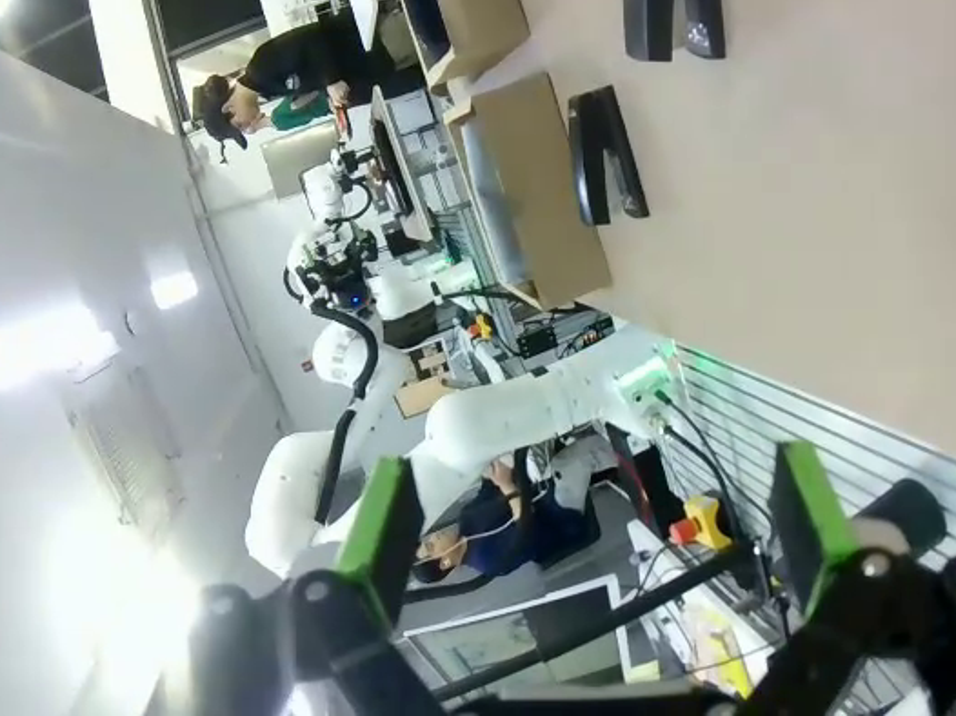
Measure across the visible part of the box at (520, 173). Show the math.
True size ≈ 23.4 cm
Edge pixels: (494, 91), (562, 301)
Size in pixels = √((562 - 494)² + (301 - 91)²) = 221 px
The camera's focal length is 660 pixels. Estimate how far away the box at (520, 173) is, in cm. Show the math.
Distance = focal length · true size / size in pixels = 660 · 23.4 / 221 = 69.9 cm
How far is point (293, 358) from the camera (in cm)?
549.8
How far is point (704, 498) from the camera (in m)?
1.005
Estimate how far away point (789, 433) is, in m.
0.743
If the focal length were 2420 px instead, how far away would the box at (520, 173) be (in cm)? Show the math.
Distance = focal length · true size / size in pixels = 2420 · 23.4 / 221 = 256.2 cm
